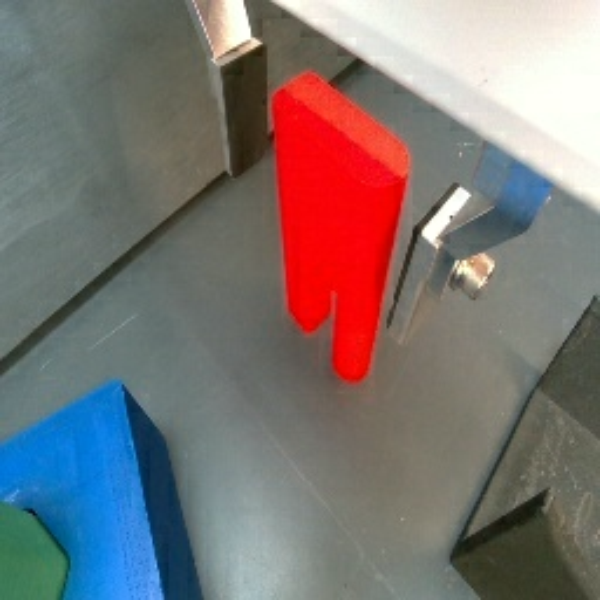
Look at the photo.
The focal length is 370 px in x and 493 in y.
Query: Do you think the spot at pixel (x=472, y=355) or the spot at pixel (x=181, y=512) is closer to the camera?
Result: spot at pixel (x=181, y=512)
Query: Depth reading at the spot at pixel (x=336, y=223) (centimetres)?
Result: 12.9
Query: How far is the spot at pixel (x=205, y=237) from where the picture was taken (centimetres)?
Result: 23.6
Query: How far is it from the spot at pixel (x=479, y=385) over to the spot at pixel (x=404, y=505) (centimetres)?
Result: 6.2
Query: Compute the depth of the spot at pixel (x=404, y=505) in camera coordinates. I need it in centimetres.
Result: 16.3
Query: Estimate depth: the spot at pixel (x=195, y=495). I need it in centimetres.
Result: 16.9
